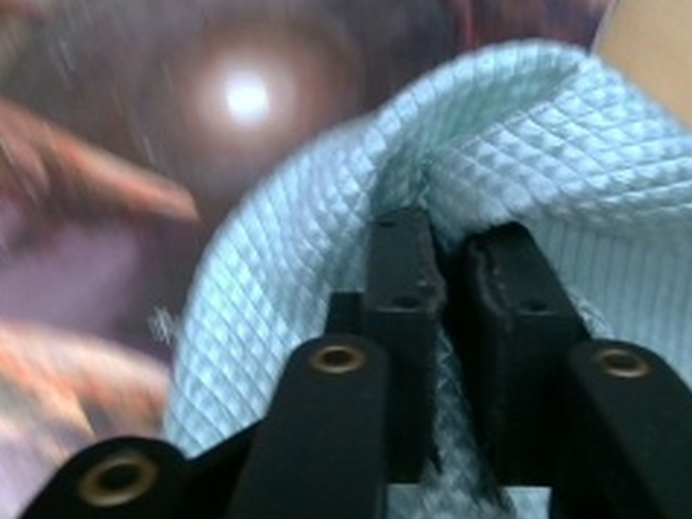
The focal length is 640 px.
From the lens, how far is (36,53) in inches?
5.85

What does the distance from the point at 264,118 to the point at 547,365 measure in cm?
9.3

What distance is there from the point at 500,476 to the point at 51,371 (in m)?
0.091

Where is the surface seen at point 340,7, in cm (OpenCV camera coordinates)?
(-0.1, -6.1, 15.2)

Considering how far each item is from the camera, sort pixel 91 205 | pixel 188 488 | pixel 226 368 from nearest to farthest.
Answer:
pixel 188 488
pixel 226 368
pixel 91 205

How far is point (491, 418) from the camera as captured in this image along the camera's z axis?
0.080 m

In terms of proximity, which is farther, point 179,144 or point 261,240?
point 179,144

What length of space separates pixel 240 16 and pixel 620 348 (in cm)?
11.9

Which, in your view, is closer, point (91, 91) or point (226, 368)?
point (226, 368)

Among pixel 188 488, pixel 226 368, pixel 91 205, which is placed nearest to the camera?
pixel 188 488

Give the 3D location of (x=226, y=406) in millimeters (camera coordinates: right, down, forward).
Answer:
(-17, 21, 94)

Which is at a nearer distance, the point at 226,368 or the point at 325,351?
the point at 325,351

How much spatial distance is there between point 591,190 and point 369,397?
48mm

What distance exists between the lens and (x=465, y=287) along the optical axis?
9.2 cm

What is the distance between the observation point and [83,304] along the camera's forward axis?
5.20 inches

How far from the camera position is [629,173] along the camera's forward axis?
0.286 feet

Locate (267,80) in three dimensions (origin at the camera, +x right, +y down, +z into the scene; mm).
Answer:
(-18, -42, 147)

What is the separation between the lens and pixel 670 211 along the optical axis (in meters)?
0.087

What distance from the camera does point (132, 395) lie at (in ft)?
0.415

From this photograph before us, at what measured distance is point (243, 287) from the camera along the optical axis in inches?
3.91

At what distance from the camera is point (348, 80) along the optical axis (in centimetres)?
14.7

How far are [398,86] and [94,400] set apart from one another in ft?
0.305

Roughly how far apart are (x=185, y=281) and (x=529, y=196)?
2.91 inches
